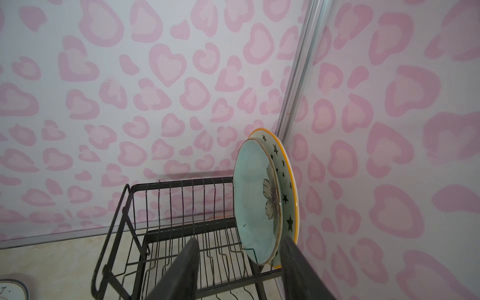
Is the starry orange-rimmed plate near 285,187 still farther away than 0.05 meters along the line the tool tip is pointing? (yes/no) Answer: Yes.
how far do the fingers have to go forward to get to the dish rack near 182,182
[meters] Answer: About 0.247 meters.
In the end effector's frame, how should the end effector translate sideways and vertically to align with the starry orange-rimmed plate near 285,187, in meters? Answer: Right: 0.067 meters, down: 0.056 meters.
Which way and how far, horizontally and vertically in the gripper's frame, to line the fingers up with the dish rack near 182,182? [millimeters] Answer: Left: 122 millimeters, down: 140 millimeters.
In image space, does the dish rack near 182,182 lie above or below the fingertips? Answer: Above.
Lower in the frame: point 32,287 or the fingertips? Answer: Point 32,287.
